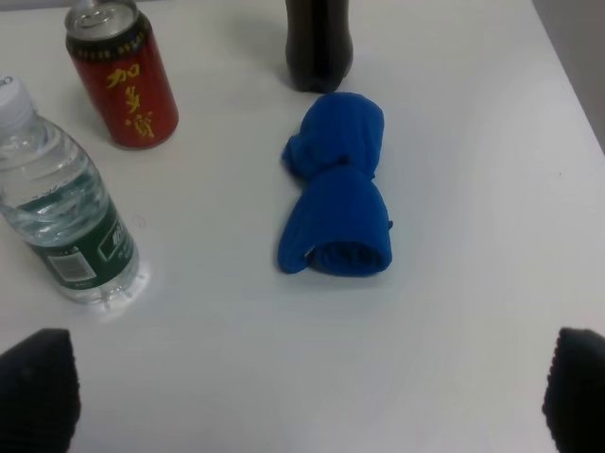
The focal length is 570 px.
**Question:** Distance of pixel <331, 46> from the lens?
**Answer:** approximately 49.6 centimeters

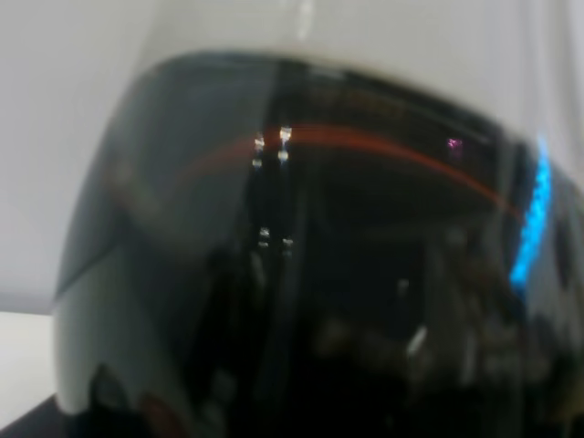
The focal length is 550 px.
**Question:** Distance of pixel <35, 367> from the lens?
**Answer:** approximately 26.5 centimeters

